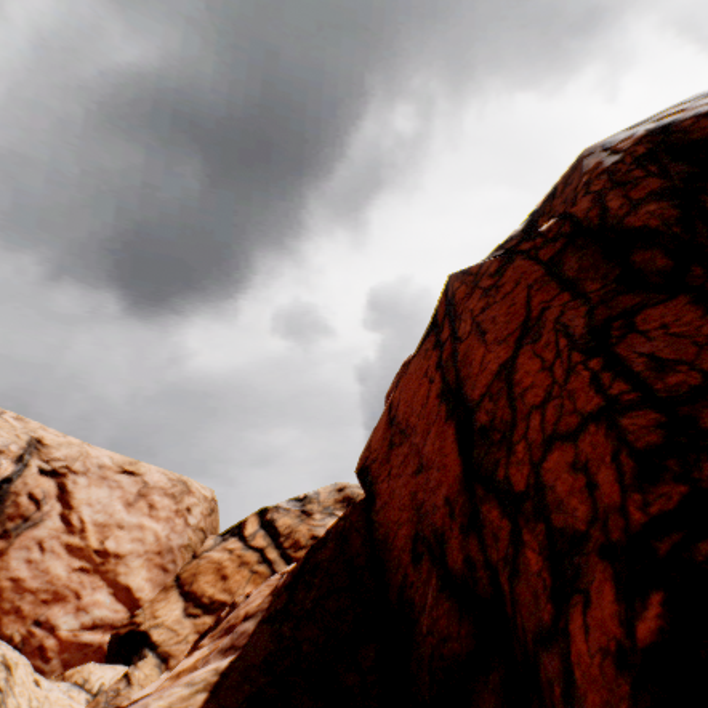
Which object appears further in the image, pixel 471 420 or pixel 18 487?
pixel 18 487

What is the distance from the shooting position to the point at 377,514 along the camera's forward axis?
40.7 ft

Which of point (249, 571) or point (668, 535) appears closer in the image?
point (668, 535)

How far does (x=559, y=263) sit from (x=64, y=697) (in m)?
28.1

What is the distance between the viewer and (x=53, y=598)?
30.8 meters

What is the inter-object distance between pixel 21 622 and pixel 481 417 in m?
33.5

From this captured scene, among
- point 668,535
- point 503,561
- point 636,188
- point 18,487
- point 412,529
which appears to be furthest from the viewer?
point 18,487

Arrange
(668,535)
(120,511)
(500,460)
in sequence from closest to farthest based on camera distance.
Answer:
(668,535), (500,460), (120,511)

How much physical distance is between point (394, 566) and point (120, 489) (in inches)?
1288

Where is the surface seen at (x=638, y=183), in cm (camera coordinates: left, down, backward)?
(-487, -294, -930)

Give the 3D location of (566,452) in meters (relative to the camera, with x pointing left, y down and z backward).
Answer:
(-2.75, 1.30, -6.94)

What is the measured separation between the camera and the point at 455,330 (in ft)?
39.2

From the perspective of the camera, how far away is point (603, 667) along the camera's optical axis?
5.23 meters

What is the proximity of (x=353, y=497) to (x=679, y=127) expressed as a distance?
37918 mm

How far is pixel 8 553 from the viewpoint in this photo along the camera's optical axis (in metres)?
30.9

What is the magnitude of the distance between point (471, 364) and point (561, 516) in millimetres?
4086

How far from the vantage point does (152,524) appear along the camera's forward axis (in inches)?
1466

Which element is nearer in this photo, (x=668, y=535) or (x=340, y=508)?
(x=668, y=535)

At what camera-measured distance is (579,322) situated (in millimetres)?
7982

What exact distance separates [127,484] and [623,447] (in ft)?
128

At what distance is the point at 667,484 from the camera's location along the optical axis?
5.53m

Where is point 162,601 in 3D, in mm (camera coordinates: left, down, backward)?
(12906, 16665, -33383)

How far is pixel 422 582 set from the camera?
993 cm
